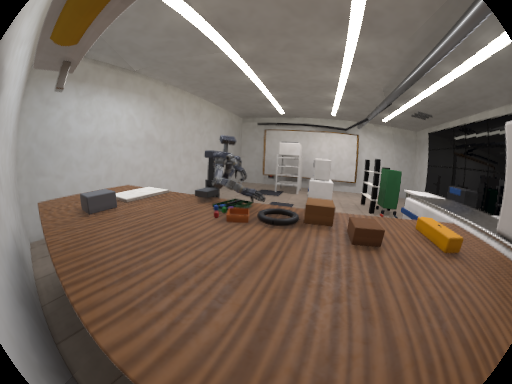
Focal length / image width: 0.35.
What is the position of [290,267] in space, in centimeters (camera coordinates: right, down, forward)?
(12.2, 26.6, 58.6)

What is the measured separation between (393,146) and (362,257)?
946.6 cm

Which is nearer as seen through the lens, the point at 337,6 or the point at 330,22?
the point at 337,6

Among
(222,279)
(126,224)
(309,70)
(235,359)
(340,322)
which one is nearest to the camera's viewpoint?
(235,359)

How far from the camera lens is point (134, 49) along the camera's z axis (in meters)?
2.166

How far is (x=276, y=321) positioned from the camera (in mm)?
346

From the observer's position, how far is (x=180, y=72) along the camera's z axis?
363.1 centimetres

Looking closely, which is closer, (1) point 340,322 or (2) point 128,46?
(1) point 340,322

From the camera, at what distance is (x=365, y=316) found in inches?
12.70

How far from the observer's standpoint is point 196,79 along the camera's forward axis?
4185 mm

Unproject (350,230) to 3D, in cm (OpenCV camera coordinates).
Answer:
(48.2, 19.6, 81.3)

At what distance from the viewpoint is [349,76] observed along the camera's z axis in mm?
3372

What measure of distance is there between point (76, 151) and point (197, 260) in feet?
12.719

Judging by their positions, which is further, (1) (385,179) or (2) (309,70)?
(1) (385,179)

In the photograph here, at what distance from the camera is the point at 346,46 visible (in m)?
2.142

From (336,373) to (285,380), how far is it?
0.099 meters

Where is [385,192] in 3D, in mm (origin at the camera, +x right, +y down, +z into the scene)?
(3811, 15, 4323)

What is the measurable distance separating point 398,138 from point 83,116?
38.620 ft

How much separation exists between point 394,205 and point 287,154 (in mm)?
4382

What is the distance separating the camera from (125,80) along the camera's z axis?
9.530 feet

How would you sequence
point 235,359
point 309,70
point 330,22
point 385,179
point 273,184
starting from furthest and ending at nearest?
point 273,184 > point 385,179 > point 309,70 > point 330,22 > point 235,359

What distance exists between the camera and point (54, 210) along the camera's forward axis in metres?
0.790

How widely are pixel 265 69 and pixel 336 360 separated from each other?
4.819m
